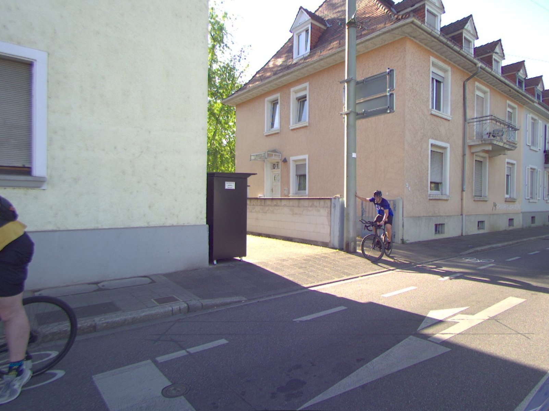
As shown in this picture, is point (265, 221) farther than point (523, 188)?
No

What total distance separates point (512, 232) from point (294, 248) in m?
12.2

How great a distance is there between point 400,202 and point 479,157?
23.8 feet

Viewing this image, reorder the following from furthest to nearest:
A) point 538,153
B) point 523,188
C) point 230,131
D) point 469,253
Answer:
point 230,131 > point 538,153 > point 523,188 > point 469,253

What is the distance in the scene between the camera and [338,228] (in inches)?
388

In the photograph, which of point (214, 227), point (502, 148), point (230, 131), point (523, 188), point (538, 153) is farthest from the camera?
point (230, 131)

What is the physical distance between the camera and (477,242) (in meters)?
11.9

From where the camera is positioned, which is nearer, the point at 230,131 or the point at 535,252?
the point at 535,252

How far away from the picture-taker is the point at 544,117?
21705mm

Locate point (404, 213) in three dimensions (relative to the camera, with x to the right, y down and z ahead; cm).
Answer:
(464, 27, 1190)

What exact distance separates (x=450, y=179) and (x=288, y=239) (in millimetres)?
7648

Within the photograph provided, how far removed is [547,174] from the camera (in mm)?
22402

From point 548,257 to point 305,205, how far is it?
7160mm

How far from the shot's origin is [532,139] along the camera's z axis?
66.4 ft

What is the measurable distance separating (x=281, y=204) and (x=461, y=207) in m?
8.40

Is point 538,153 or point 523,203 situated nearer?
point 523,203

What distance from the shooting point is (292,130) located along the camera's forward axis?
1683 centimetres

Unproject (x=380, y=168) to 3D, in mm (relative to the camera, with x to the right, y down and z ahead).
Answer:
(4024, -1352, 12719)

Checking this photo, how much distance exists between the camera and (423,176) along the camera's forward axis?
1264 centimetres

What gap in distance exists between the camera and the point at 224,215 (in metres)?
7.63

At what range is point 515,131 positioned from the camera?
747 inches

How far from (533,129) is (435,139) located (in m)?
12.3

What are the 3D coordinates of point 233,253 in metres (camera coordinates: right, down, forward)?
(-0.91, 1.05, 7.75)
